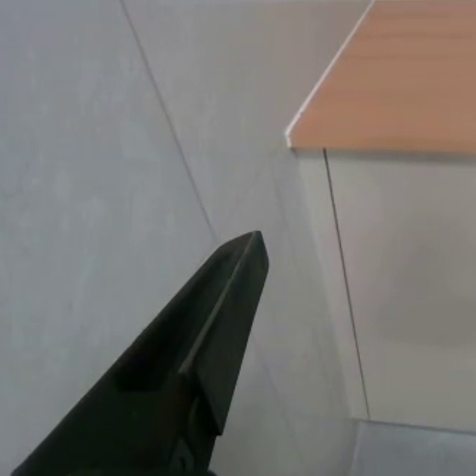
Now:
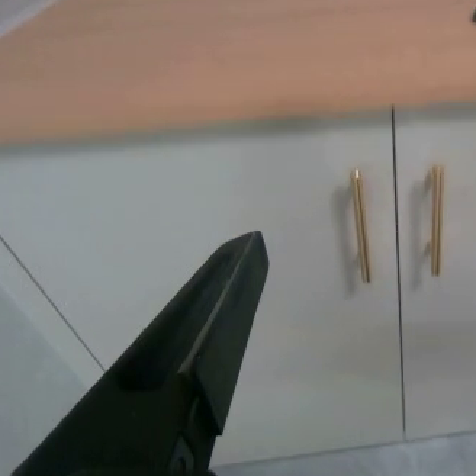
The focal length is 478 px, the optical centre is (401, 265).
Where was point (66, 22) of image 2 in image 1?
[368, 48]
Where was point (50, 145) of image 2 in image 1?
[404, 158]
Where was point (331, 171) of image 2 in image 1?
out of view
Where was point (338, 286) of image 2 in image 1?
out of view
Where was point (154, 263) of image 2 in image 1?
[431, 254]
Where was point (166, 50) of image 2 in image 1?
[470, 84]
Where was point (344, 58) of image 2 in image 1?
out of view
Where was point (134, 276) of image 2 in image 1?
[410, 262]
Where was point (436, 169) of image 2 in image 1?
out of view
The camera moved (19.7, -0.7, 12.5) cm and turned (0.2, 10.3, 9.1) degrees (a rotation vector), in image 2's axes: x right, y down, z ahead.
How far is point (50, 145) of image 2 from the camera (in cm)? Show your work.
Match in image 1: (404, 158)
Lens distortion: small
With the camera's turn undone = (404, 158) rotated by (-0.2, -10.3, -9.1) degrees = (300, 166)
Shift in x = 300 − 50 = 250 px
Pixels from centre = 300 − 401 = -101 px
Depth = (focal length × move right − pixels from centre × move ahead) ÷ shift = (478 × 19.7 − (-101) × 12.5) ÷ 250 = (9416.6 − (-1262.5)) ÷ 250 = 10679.1 ÷ 250 = 42.7 cm
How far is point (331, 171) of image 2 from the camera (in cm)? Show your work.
Match in image 1: out of view, so can't triangulate
Depth ≈ 47.6 cm
